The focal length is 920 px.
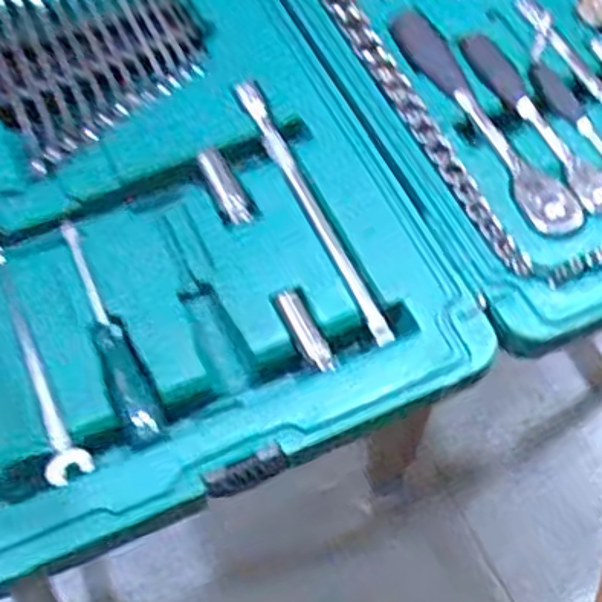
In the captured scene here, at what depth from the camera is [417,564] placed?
3.322 feet

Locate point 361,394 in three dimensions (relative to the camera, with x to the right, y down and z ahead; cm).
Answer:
(3.9, 6.0, 59.8)

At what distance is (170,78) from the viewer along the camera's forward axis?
751 mm

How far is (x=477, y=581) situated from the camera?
1005 millimetres

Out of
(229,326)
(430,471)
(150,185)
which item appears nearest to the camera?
(229,326)

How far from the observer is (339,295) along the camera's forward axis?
2.095ft

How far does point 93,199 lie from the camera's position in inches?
27.55

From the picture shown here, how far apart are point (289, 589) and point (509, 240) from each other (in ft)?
1.635

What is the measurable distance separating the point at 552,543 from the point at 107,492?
0.619m

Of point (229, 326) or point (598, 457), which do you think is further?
point (598, 457)

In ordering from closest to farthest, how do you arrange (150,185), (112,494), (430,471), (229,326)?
(112,494)
(229,326)
(150,185)
(430,471)

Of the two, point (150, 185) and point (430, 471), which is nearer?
point (150, 185)

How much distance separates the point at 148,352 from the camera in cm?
63.4

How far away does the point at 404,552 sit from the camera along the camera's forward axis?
39.99 inches

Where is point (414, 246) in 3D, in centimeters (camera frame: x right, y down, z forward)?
(8.1, -3.9, 65.9)

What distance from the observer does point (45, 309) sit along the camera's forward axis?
0.639 m

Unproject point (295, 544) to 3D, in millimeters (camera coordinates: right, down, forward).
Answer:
(-6, 259, 994)

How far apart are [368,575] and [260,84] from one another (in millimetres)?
548

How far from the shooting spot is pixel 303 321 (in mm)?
626

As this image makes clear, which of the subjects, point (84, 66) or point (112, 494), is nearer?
point (112, 494)

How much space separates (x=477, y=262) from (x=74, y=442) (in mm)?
300

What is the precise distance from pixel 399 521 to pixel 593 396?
0.920ft

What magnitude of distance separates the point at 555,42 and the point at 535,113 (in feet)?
0.256
